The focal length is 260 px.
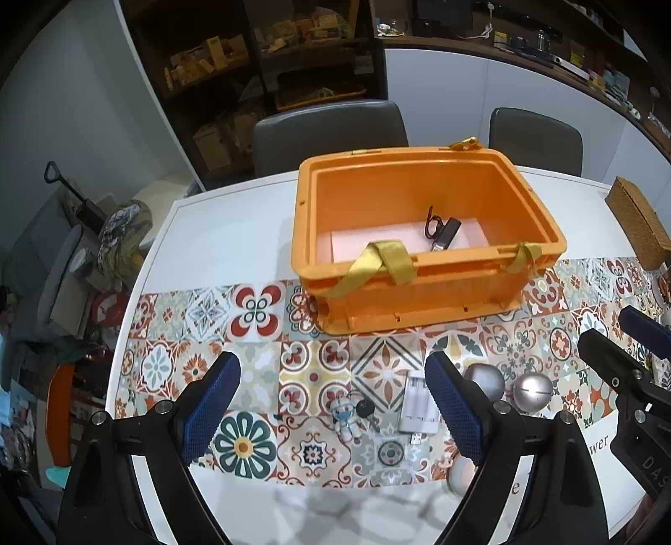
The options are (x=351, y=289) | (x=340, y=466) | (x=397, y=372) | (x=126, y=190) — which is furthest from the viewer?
(x=126, y=190)

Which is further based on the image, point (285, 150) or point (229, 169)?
point (229, 169)

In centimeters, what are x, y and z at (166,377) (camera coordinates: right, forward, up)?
(-26.6, 33.4, -14.8)

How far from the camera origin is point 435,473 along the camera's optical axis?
224mm

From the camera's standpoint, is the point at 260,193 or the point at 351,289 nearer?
the point at 351,289

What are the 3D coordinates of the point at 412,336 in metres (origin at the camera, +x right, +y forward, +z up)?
(0.103, 0.319, -0.067)

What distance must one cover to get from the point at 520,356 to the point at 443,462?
17.3 centimetres

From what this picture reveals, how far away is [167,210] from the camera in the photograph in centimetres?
103.0

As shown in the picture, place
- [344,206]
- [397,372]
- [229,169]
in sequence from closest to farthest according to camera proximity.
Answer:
[397,372] < [344,206] < [229,169]

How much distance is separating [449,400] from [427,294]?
0.654 feet

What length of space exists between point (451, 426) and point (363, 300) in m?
0.199

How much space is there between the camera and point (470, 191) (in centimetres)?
33.8

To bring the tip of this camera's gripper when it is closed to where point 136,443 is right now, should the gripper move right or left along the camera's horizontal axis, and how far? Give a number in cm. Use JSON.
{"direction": "left", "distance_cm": 6.2}

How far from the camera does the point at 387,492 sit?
0.728 ft

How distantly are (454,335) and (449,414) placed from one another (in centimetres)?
25.7

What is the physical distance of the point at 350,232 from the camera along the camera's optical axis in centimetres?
41.0

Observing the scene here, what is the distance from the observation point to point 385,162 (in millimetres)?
308

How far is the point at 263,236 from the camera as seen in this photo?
455 millimetres

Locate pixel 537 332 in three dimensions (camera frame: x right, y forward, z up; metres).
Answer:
(0.299, 0.285, -0.069)

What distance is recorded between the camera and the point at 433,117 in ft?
2.463

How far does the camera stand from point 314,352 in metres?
0.329

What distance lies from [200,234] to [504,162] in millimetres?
569

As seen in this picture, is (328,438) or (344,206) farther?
(344,206)

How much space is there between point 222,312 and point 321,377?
0.192 metres

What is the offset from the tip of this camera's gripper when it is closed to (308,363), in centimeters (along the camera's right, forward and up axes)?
(-3.0, 19.2, -6.6)

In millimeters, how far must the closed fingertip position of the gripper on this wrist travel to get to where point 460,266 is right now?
156

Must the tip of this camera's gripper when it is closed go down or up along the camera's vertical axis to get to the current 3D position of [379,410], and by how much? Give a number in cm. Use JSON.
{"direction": "down", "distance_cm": 11.4}
